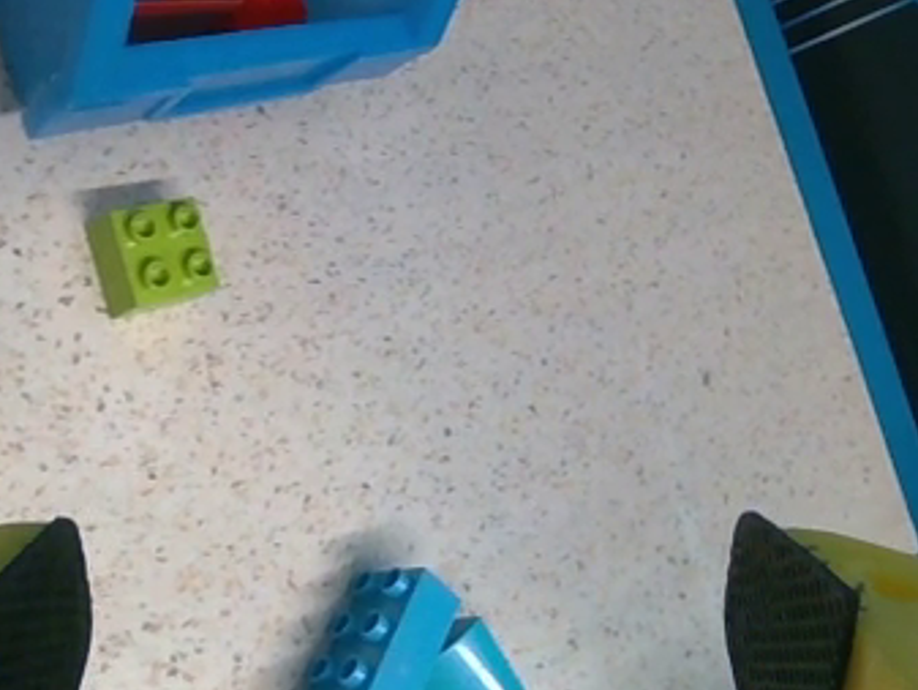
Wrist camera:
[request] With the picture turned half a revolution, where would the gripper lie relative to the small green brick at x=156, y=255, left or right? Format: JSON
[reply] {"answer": "left"}
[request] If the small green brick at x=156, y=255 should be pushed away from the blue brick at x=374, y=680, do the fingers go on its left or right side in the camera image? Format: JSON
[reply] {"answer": "right"}
